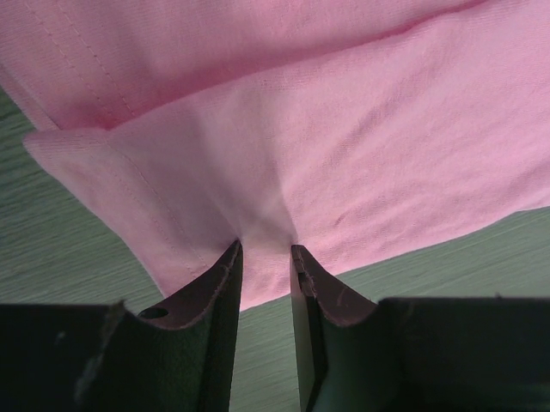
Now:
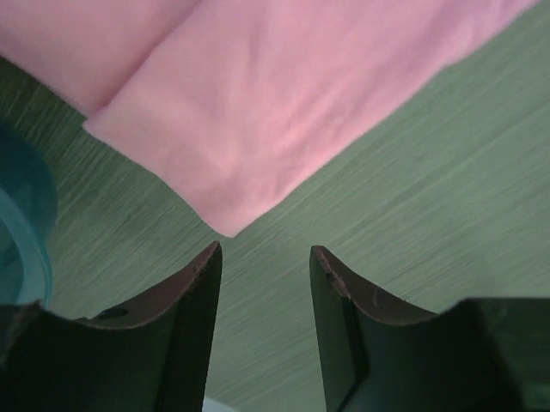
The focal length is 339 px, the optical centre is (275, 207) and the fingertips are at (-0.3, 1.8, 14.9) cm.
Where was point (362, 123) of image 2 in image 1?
[413, 245]
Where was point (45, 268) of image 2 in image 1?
out of view
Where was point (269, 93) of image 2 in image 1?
[340, 181]
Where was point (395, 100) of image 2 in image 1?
[453, 234]
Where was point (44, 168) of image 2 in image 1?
out of view
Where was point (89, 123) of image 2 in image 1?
[48, 145]
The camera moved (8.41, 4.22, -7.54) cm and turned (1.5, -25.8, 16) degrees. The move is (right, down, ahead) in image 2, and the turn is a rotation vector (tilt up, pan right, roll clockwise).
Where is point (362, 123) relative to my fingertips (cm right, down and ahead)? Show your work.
In image 1: (413, 245)
Lens distortion: small
With the camera's turn undone = (413, 245) rotated by (-1.5, 25.8, -16) degrees = (659, 188)
Disparity in x = 659 - 362 = 297 px
Pixels from centre = 659 - 275 = 384 px
Depth = (focal length * move right - pixels from centre * move ahead) / disparity = (339 * 8.41 - 384 * (-7.54)) / 297 = (2850.99 - (-2895.36)) / 297 = 5746.35 / 297 = 19.3 cm
Right of the camera = (x - centre x) * depth / focal length = (362 - 275) * 19.3 / 339 = 5.0 cm
Down from the camera = (y - centre y) * depth / focal length = (123 - 207) * 19.3 / 339 = -4.8 cm
Offset = (right, down, depth) - fingertips = (5.0, -4.8, 19.3) - (-0.3, 1.8, 14.9) = (5.3, -6.6, 4.4) cm
Between the fingers? no
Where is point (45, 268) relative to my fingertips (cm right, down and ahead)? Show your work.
In image 1: out of view, so can't triangulate
Depth ~ 16.2 cm
Right of the camera ~ -11.2 cm
Down from the camera ~ 2.9 cm
Offset = (right, down, depth) - fingertips = (-11.2, 2.9, 16.2) - (-0.3, 1.8, 14.9) = (-10.9, 1.1, 1.3) cm
Between the fingers? no
